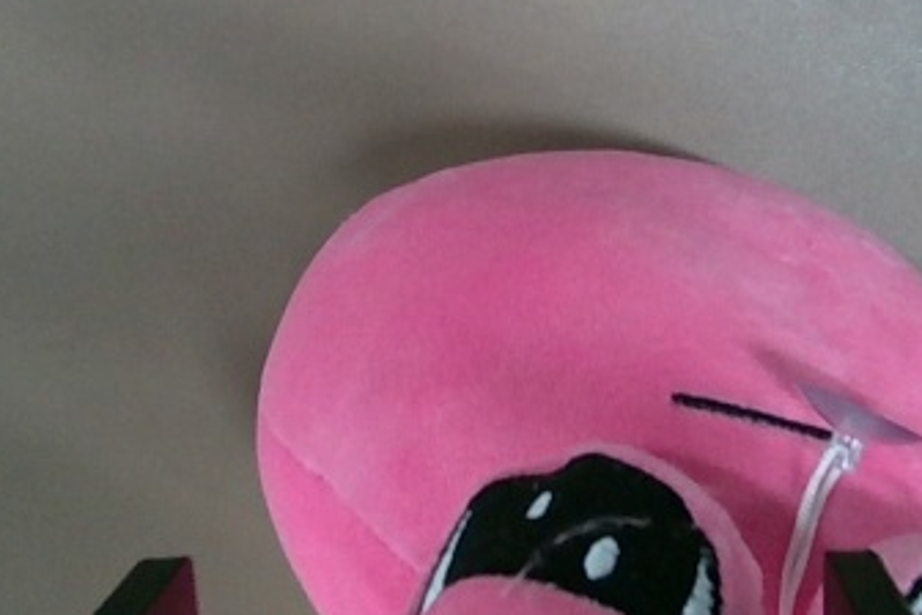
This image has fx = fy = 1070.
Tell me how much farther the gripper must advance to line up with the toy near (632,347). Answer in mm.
32 mm.
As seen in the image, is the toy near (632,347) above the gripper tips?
Yes.
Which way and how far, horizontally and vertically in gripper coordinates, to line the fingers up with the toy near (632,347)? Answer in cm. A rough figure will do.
2 cm to the right and 3 cm up.
